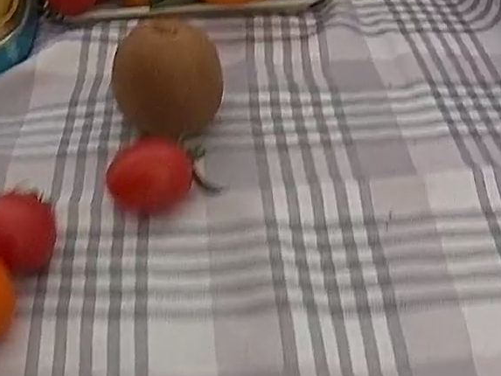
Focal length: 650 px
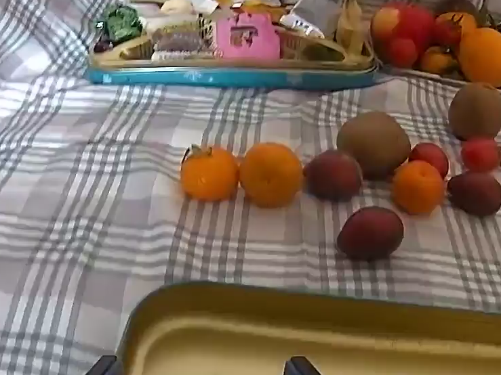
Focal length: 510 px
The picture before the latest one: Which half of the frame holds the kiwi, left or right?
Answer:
left
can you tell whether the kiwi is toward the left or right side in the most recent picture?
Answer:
right
